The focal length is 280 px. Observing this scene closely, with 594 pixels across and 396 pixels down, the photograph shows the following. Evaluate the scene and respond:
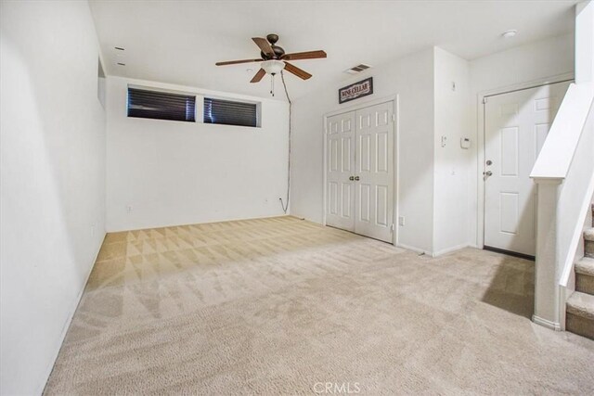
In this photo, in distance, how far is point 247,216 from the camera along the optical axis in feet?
19.7

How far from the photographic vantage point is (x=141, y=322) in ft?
6.37

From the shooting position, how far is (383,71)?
402cm

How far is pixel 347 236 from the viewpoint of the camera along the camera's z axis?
177 inches

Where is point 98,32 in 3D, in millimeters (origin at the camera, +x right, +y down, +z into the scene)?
(-2217, -1849, 3186)

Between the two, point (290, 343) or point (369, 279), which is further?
point (369, 279)

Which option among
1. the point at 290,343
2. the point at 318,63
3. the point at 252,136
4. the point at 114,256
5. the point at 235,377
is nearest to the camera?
the point at 235,377

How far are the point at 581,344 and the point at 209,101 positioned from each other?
19.3ft

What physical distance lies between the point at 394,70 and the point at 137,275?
397cm

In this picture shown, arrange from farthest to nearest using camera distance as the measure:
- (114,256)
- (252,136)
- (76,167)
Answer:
(252,136) → (114,256) → (76,167)

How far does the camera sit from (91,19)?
2.84m

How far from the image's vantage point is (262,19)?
2895 mm

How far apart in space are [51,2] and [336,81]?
12.6 feet

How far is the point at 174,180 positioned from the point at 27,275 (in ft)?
13.7

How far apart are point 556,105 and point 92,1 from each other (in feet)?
15.7

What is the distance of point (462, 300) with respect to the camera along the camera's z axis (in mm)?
2256

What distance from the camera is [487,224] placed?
3.75 metres

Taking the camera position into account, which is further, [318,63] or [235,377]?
[318,63]

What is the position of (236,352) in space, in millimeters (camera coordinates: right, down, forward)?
(-345, 879, 1614)

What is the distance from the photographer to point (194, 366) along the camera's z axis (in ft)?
4.92

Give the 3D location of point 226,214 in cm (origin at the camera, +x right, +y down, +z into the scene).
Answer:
(-142, 34, 578)

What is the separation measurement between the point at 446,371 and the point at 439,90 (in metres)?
3.12

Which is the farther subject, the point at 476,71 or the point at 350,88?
the point at 350,88
